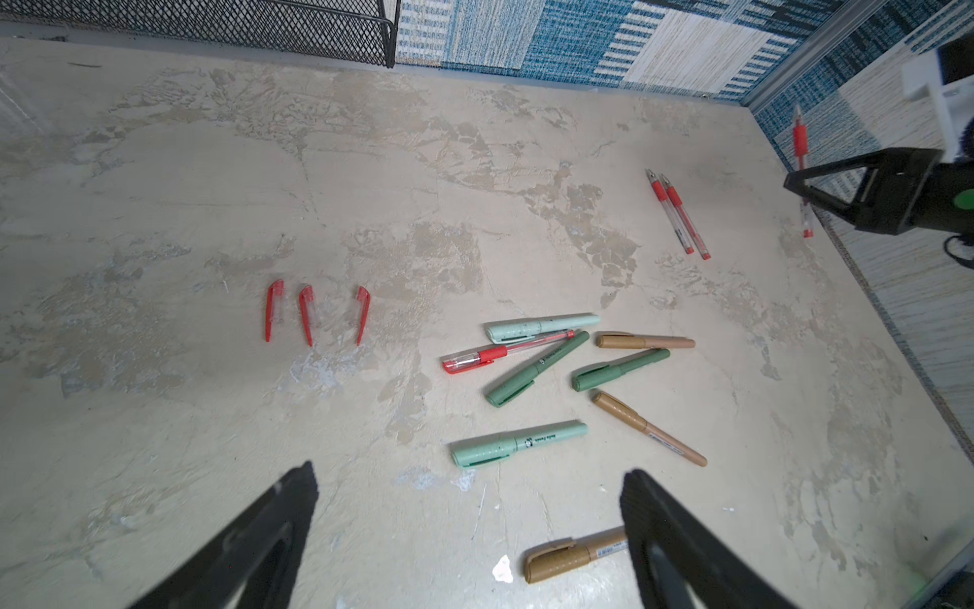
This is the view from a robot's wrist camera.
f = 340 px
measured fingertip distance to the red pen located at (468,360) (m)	0.231
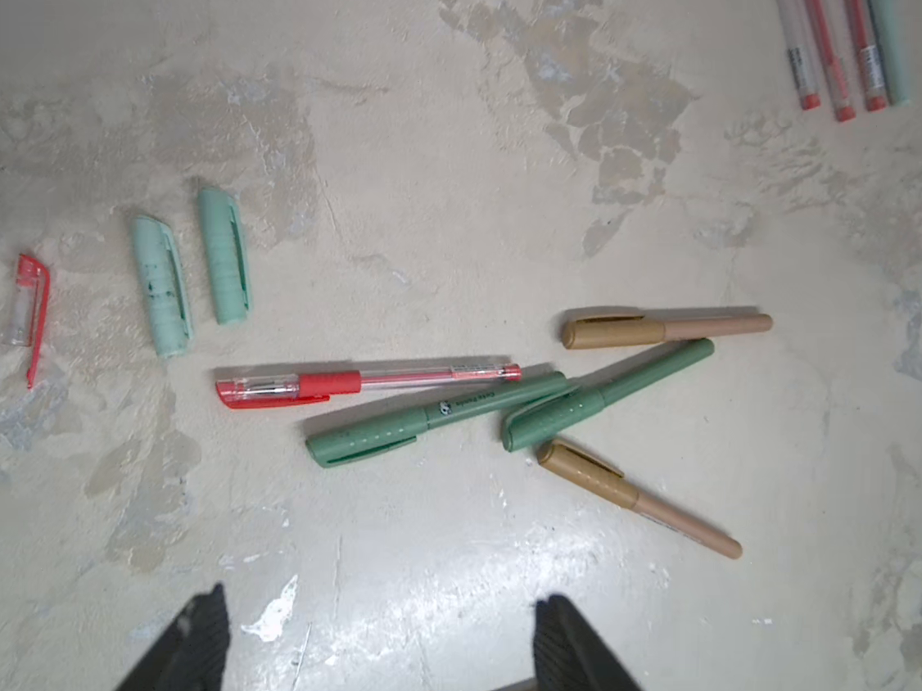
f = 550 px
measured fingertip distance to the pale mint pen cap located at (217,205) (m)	0.195
